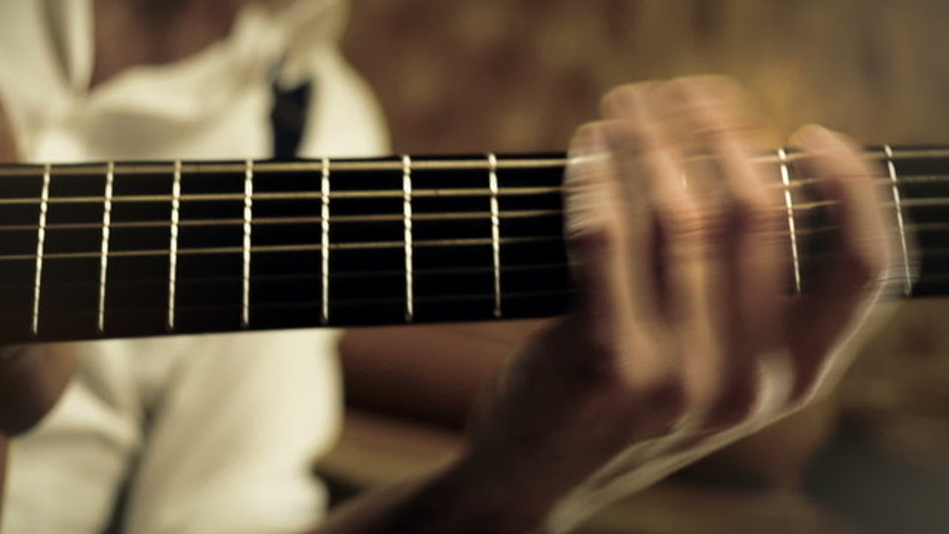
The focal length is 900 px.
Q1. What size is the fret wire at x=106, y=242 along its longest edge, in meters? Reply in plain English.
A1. The physical length of the fret wire at x=106, y=242 comes to roughly 0.052 meters.

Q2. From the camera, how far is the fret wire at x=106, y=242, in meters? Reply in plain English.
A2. The fret wire at x=106, y=242 appears at a camera distance of 0.271 meters.

